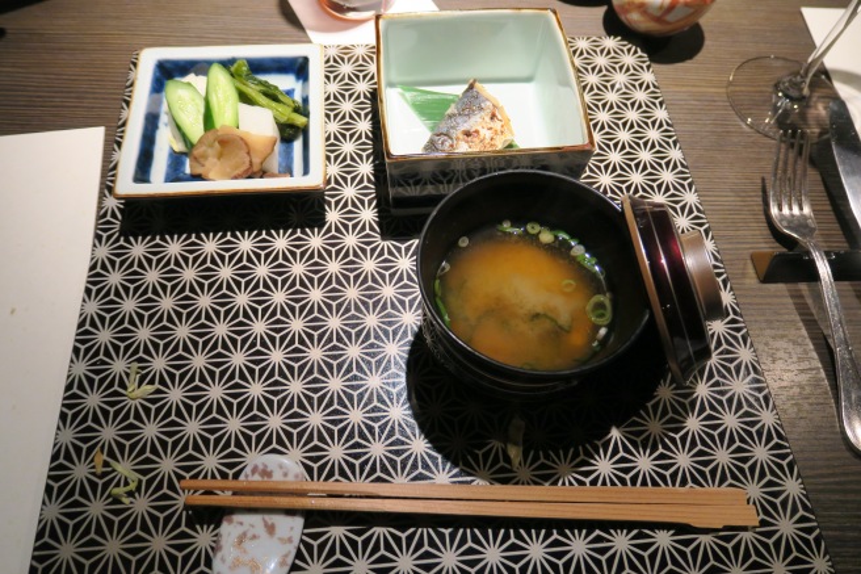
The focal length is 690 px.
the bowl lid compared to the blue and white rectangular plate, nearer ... the bowl lid
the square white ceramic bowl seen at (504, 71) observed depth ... 39 cm
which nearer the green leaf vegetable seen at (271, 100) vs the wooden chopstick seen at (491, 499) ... the wooden chopstick
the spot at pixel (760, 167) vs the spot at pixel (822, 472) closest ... the spot at pixel (822, 472)
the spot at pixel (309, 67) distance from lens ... 36 cm
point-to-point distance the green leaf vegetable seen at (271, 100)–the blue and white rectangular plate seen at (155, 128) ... 6 cm
